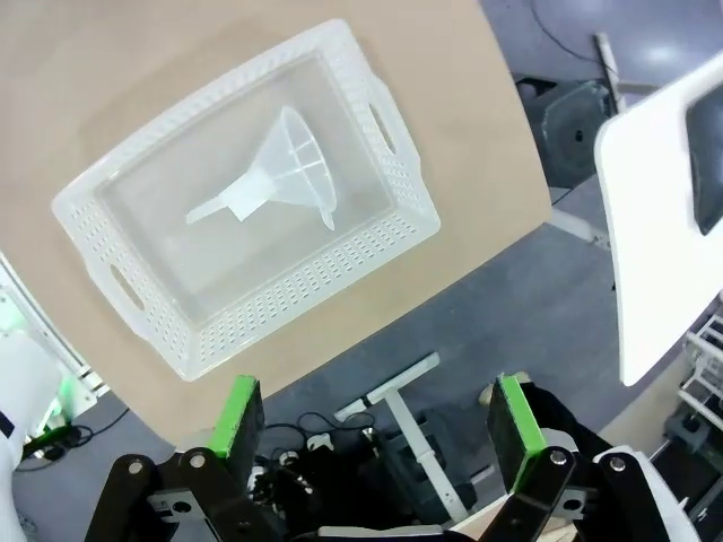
Q1. Estimate the distance that separates the point at 313,329 and the colourless funnel @ 288,169. I need it in m. Just the number.
A1. 0.182

Q2. how far away is the colourless funnel @ 288,169 from the camera in this shot
I need it in m. Just the number.
A2. 0.393

Q3. Camera-to-point at 662,168 range (m)? Just the number.
A3. 0.559

Q4. How far is it from the point at 537,201 over to the point at 404,472 (m)? Just the number.
A4. 1.432

Q5. Based on this photo, what's the distance between the point at 212,328 and the point at 662,168 (m)? Just the number.
A5. 0.738

